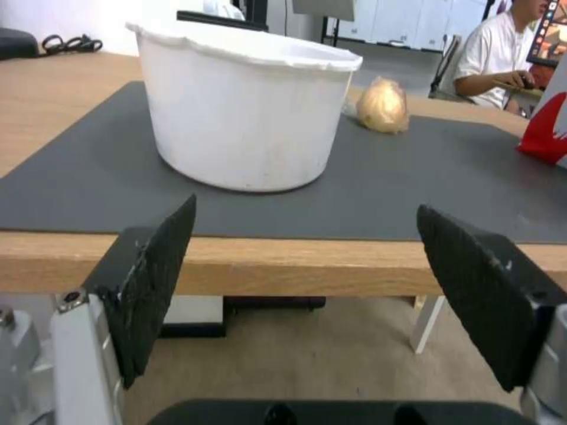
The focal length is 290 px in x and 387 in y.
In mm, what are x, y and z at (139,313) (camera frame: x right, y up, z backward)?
(-42, -22, -84)

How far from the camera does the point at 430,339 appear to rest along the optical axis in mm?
1265

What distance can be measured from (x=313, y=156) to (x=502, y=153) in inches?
17.35

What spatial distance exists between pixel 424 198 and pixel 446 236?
245 mm

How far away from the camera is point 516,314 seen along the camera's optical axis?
79mm

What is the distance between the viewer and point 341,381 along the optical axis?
106.0 cm

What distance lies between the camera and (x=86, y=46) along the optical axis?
67.7 cm

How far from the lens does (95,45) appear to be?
70.6cm

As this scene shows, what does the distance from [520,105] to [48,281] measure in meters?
2.085

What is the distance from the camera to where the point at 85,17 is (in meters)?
0.700

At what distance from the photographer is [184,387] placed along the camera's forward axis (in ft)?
3.141

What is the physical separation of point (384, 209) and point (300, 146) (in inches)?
4.03

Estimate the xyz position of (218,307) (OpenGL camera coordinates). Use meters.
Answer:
(-0.241, -0.265, -1.079)

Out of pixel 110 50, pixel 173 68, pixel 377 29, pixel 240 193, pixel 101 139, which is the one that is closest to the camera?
pixel 173 68

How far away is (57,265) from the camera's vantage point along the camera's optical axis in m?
0.193

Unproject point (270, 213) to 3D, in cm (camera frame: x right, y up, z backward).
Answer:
(-1.1, 0.0, -26.2)

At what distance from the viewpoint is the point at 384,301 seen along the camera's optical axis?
139.7cm

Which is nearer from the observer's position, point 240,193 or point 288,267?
point 288,267

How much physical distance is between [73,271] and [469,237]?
231mm

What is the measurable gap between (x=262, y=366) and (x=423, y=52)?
2.974 meters

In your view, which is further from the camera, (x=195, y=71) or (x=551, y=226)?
(x=551, y=226)

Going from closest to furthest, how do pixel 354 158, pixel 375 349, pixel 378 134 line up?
pixel 354 158
pixel 378 134
pixel 375 349

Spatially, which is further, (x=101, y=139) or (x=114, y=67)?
(x=114, y=67)
